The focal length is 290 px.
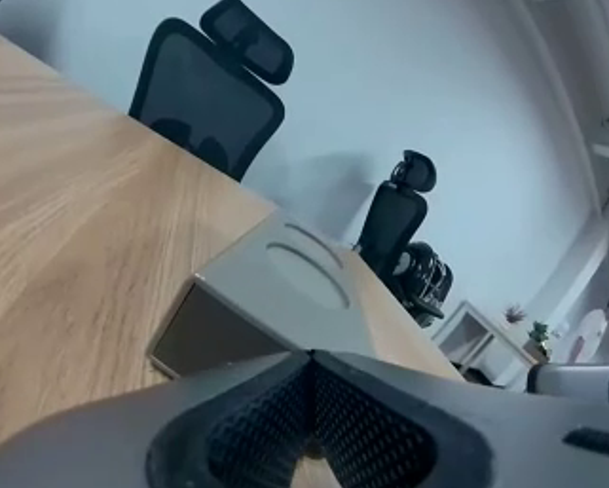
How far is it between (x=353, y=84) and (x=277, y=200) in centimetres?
75.3

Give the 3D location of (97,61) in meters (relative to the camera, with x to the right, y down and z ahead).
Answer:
(-0.952, -0.810, 0.980)

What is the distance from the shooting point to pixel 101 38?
0.94 m

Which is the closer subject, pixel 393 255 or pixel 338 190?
pixel 393 255

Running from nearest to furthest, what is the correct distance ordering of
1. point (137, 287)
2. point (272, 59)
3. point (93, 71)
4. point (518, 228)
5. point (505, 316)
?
point (137, 287) < point (272, 59) < point (93, 71) < point (518, 228) < point (505, 316)

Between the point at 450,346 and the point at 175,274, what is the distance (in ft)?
9.62

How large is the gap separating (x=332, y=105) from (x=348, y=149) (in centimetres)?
25.9

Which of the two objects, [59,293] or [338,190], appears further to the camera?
[338,190]

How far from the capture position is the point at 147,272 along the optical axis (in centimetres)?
21.1

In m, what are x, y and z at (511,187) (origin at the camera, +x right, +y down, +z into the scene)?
(1.703, -0.436, 2.024)

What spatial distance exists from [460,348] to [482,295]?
56.9 cm

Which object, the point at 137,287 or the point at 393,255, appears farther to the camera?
the point at 393,255

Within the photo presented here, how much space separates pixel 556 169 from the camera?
6.960 feet

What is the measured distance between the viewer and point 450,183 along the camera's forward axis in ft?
6.02

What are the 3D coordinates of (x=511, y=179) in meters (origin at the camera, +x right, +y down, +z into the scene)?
(1.681, -0.492, 1.987)

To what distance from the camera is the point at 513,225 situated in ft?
7.33

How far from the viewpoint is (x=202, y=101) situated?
795 millimetres

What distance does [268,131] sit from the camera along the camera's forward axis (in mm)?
1003

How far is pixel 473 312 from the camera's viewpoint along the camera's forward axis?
2.38 meters

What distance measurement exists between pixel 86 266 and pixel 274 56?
961mm

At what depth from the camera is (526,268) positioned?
2618 millimetres

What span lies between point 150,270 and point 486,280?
2890mm

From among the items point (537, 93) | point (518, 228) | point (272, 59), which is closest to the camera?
point (272, 59)
